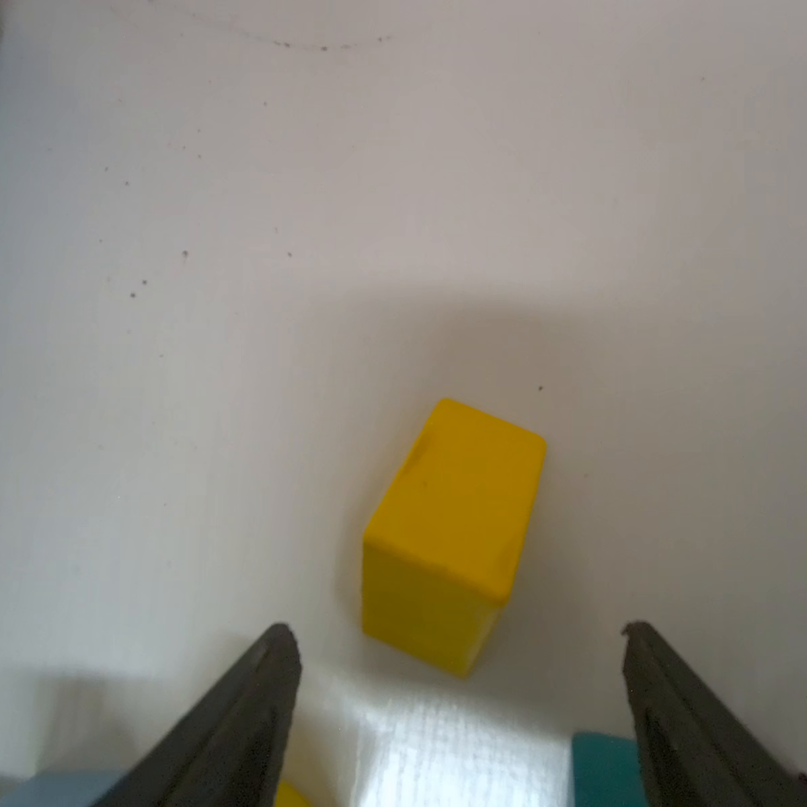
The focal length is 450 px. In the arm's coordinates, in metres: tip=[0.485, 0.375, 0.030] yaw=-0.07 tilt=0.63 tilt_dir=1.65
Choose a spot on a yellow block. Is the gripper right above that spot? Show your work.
Yellow block: at (452, 530)
Where the gripper would land: (458, 644)
Offset right in the image ≈ 0.001 m
Offset up in the image ≈ 0.025 m
Image right, in the arm's axes = (cos(yaw), sin(yaw)) = (cos(-0.07), sin(-0.07)) = (0.998, -0.070)
Image up, in the arm's axes = (-sin(yaw), cos(yaw)) = (0.070, 0.998)
Move = offset right * image right + offset up * image up = 0.001 * (0.998, -0.070) + 0.025 * (0.070, 0.998) = (0.003, 0.025) m
Target = tip + move = (0.485, 0.375) + (0.003, 0.025) = (0.488, 0.400) m
Distance to move = sqrt(0.003^2 + 0.025^2) = 0.025 m
Lined up (within 0.02 m)? 0.025 >= 0.02, so no
